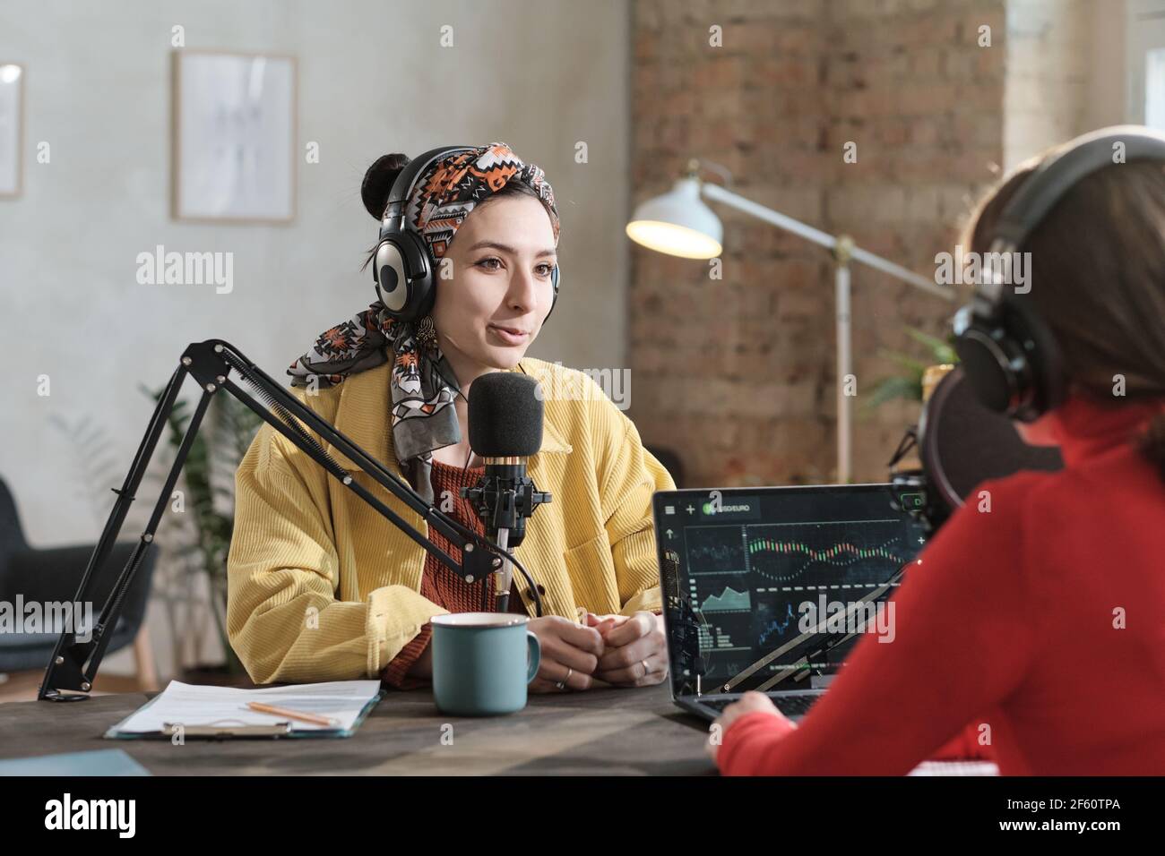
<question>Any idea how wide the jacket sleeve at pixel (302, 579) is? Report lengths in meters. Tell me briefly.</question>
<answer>About 0.19 metres, judging by the image.</answer>
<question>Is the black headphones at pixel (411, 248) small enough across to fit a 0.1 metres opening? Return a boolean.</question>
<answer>False</answer>
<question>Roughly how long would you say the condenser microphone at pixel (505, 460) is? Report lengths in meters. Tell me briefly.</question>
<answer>0.23 metres or so.</answer>
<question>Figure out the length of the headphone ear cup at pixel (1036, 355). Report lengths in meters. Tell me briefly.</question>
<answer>around 0.08 metres</answer>
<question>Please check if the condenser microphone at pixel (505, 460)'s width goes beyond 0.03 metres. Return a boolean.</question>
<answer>True</answer>
